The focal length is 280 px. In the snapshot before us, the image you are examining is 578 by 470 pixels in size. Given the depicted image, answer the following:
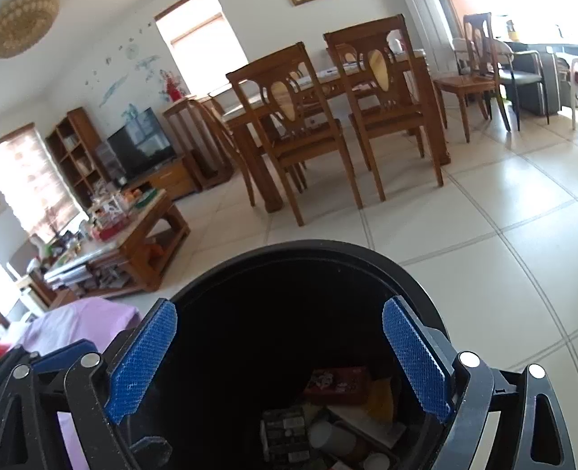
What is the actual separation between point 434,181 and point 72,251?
2817mm

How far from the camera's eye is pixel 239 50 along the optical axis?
2672 millimetres

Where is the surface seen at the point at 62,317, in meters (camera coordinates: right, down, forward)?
(-0.390, 0.147, 0.348)

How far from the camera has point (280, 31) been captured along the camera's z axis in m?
2.497

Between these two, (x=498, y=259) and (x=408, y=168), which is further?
(x=408, y=168)

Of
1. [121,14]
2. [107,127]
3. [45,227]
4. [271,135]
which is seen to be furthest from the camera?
[107,127]

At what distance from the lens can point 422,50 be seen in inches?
48.25

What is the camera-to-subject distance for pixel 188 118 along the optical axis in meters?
2.918

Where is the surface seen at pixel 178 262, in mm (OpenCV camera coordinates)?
(-813, 203, 1936)

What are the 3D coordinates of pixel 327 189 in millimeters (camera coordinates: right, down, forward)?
(270, -317, 1933)

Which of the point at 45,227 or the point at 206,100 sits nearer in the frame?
the point at 206,100

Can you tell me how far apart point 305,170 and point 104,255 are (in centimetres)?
172.9

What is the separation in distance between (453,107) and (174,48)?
3283 millimetres

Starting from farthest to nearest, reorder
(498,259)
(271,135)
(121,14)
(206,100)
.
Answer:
(121,14)
(206,100)
(271,135)
(498,259)

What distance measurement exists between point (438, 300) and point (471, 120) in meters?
1.980

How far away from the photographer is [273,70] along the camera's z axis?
1.172 metres

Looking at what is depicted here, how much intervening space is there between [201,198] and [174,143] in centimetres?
85.3

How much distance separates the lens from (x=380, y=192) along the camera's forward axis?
155.4 centimetres

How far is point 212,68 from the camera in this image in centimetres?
279.5

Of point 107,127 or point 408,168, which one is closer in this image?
point 408,168

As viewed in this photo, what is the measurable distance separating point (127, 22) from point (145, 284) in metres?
3.300

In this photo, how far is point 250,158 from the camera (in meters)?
1.797

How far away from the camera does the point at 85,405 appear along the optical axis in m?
0.049
